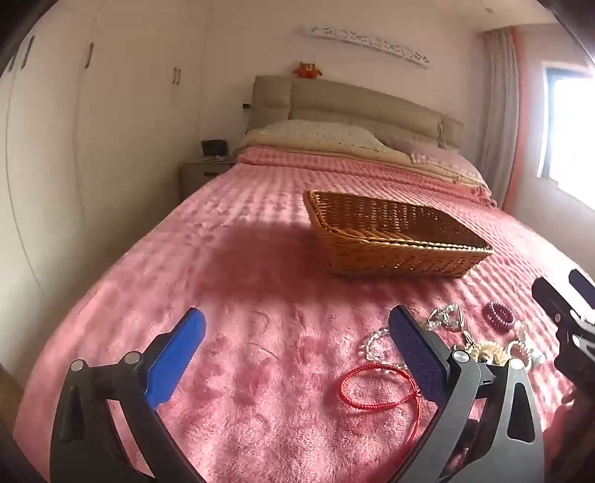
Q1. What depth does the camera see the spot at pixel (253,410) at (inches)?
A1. 5.1 in.

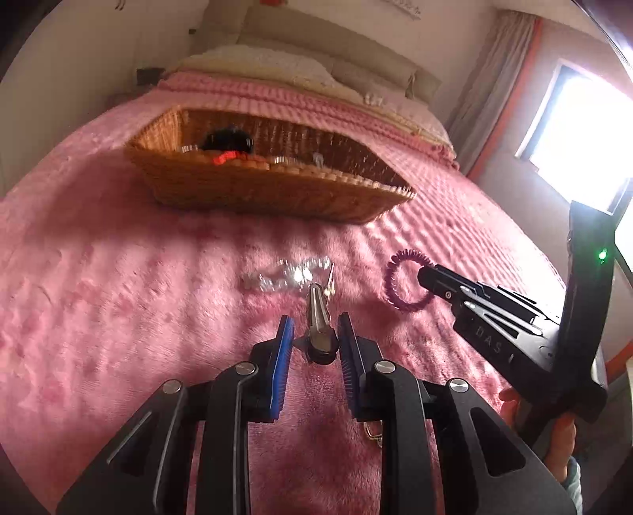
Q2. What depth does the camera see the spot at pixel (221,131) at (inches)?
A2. 8.4 in.

